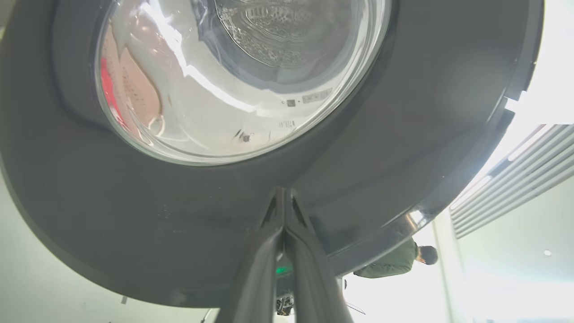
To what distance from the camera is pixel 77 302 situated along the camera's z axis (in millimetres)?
427

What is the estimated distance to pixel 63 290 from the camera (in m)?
0.405

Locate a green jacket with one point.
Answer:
(394, 264)

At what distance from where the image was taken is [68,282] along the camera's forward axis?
0.416 meters

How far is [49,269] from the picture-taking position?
0.386 meters

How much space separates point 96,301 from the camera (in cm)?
46.4
